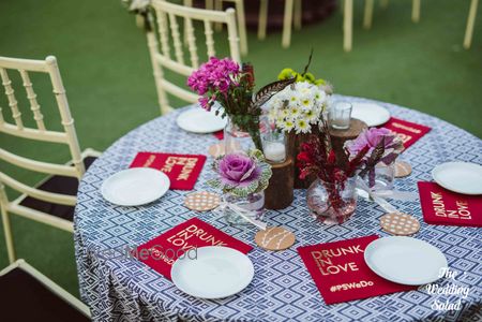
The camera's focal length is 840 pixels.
What distance separates the white dinner plate near (213, 273) from the camera (meters)?
Answer:
1.88
depth from camera for the red placemat card near (184, 244)
Give it in meters.
Answer:
1.98
How far is the red foliage sprig from where the picture was taken (meters)?
Answer:
1.93
Is the bouquet of flowers near (234, 92) less than 4 metres away from where the picture was taken?
Answer:
yes
Is the spot at (168, 133) less than 2 metres out from the lens?
Answer:
no
Could you work out the distance between the white dinner plate near (213, 273) and the red foliage sprig near (328, 164) (meters)?
Answer:
0.36
What's the length of the vector from the red placemat card near (184, 244) to the black seat cushion near (57, 188) (meters)?
Answer:
0.84
What's the z-distance of the black seat cushion near (57, 188) from the camera (meters)?
Answer:
2.68
